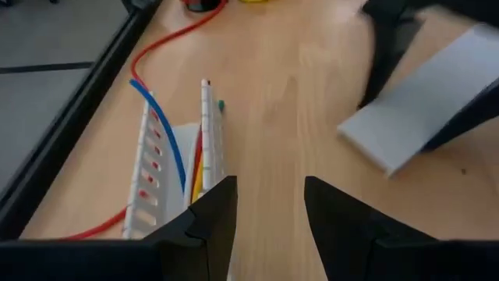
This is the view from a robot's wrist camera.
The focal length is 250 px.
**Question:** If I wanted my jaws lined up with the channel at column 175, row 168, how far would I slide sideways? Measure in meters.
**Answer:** Seen from the wrist camera, the channel at column 175, row 168 is offset from the fingertips by 0.074 meters to the left.

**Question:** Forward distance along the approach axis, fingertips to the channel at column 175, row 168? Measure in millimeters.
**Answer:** Looking down the gripper's axis, the fingertips are behind the channel at column 175, row 168 by 97 millimeters.

